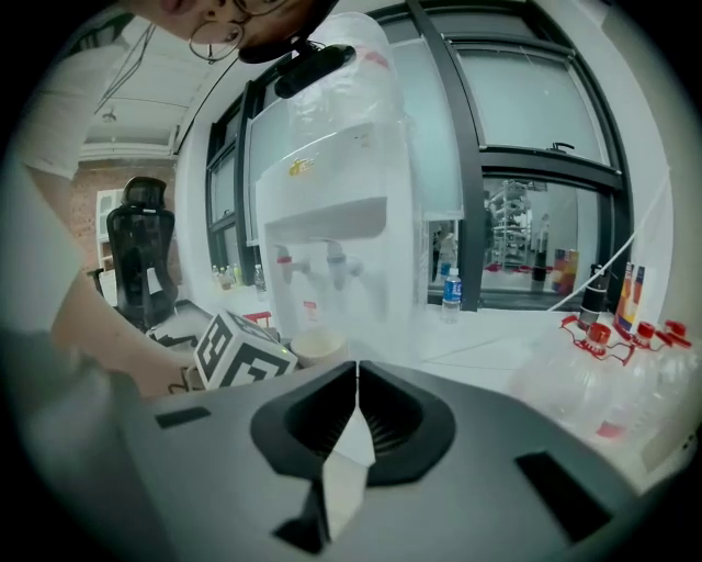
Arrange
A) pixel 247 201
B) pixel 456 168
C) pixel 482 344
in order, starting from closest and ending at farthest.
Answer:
pixel 482 344
pixel 456 168
pixel 247 201

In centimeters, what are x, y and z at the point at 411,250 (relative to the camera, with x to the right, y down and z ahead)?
(6.5, -3.4, 18.2)

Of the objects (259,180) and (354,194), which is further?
(259,180)

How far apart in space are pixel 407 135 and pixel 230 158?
2067mm

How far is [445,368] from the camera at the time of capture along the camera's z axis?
1.245 feet

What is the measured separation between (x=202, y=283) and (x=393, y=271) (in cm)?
240.6

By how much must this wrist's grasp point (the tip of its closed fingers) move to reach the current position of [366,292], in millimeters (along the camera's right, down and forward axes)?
(25, -35, 143)

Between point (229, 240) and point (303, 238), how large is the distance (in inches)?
74.55

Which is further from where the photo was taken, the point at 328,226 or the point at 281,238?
the point at 281,238

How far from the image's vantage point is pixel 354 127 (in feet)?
0.54

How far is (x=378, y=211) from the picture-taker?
19.4cm

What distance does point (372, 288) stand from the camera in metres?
0.24

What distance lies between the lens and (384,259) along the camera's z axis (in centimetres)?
22.2

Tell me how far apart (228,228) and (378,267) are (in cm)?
200.2

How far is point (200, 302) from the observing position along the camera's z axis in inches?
42.47

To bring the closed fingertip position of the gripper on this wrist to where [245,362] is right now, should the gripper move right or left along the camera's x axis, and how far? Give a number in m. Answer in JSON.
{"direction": "left", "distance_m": 0.079}

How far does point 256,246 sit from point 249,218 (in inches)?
9.83

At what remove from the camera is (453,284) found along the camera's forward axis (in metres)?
0.53

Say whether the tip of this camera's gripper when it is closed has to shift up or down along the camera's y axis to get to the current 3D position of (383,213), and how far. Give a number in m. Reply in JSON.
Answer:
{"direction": "up", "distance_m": 0.135}

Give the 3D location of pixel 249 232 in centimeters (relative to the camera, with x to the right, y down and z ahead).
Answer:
(-92.2, -42.3, 128.5)

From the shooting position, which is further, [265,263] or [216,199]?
[216,199]

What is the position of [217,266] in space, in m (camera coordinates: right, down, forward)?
(-1.748, -0.182, 1.766)

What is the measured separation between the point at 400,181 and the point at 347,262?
0.446 feet

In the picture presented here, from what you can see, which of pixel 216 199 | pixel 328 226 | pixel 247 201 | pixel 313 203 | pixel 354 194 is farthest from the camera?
pixel 216 199

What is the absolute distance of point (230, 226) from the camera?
147.6 cm

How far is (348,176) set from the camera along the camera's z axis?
0.18 m

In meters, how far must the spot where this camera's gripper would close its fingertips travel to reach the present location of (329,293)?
0.18
